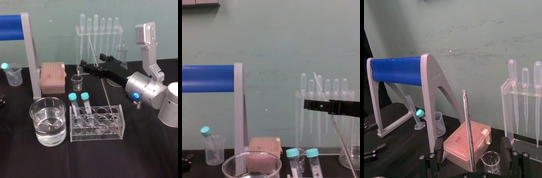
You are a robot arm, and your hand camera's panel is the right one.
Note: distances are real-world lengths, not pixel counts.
**Question:** distance between pixel (467,148) and pixel (444,164)? Answer in a sentence.
**Answer:** Measured point to point, pixel (467,148) and pixel (444,164) are 9.1 centimeters apart.

**Question:** distance between pixel (368,29) and pixel (404,59)? Answer in a sentence.
**Answer:** Measured point to point, pixel (368,29) and pixel (404,59) are 105.4 centimeters apart.

**Question:** distance between pixel (416,39) and pixel (513,12)? Answer in a sentence.
**Answer:** Measured point to point, pixel (416,39) and pixel (513,12) are 58.6 centimeters apart.

**Question:** Depth of pixel (513,12) from the viewer? Tell me briefly.
**Answer:** Measured from the camera, pixel (513,12) is 50.4 centimeters away.

